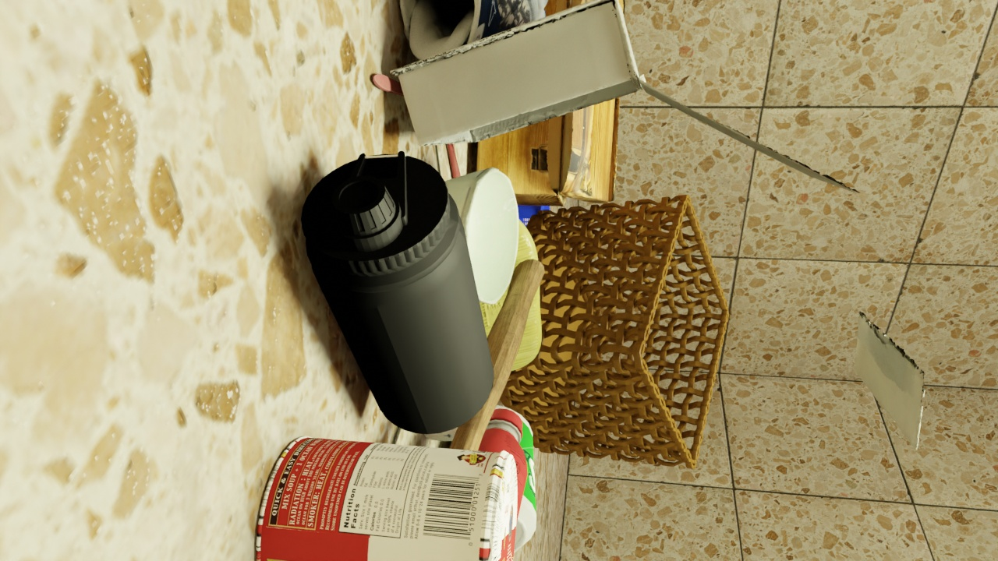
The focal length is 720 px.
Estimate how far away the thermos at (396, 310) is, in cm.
42.8
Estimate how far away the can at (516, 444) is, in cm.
71.5
